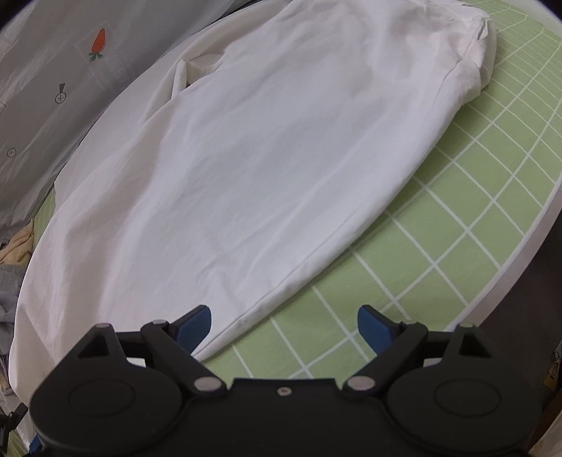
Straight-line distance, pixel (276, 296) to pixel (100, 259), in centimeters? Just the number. 21.2
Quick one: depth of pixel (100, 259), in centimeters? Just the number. 23.7
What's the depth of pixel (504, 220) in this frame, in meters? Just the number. 0.145
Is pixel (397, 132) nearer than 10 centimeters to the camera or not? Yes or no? no
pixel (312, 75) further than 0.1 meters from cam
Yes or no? yes
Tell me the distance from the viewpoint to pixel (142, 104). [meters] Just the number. 0.373
